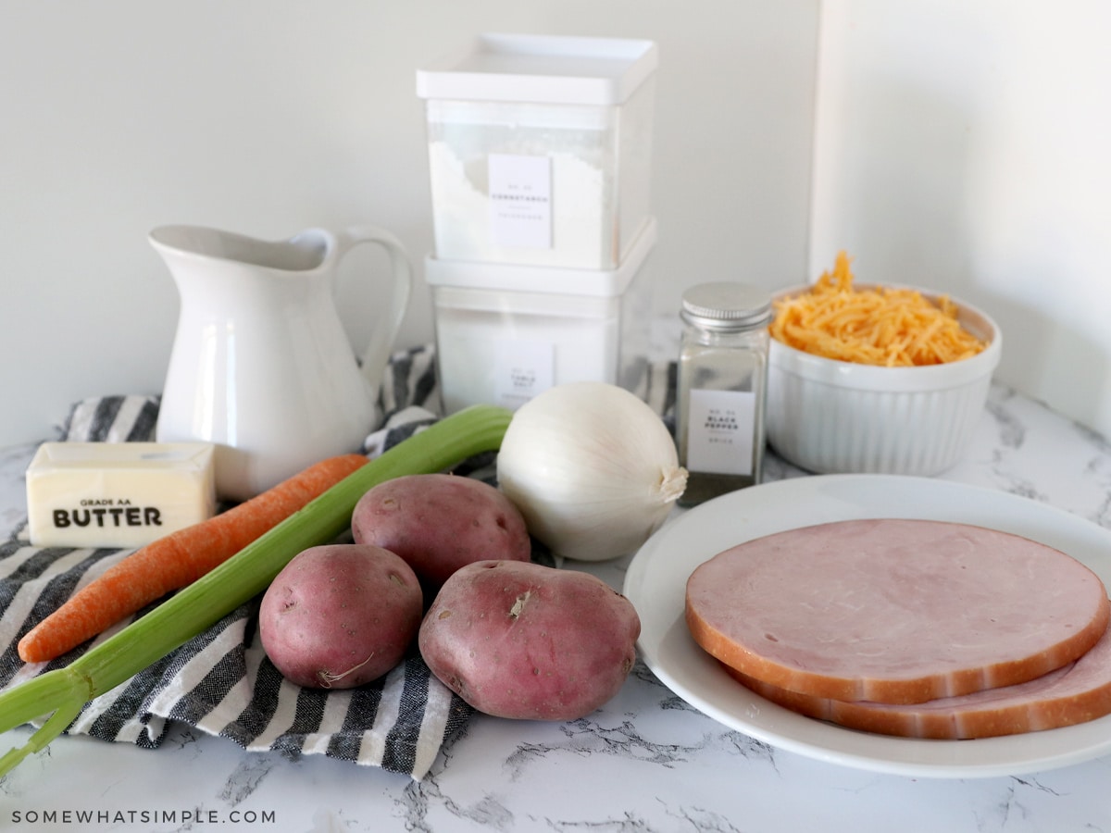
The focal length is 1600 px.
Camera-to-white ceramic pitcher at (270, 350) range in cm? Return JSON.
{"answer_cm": 76.8}
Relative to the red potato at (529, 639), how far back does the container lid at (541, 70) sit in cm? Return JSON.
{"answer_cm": 15.6}
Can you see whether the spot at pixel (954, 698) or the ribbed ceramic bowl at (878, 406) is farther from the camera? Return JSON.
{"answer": "ribbed ceramic bowl at (878, 406)"}
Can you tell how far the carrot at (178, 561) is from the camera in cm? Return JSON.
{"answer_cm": 71.6}
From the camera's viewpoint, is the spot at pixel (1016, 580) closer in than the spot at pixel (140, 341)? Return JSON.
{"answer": true}
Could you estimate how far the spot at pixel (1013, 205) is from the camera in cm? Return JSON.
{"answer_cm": 85.9}
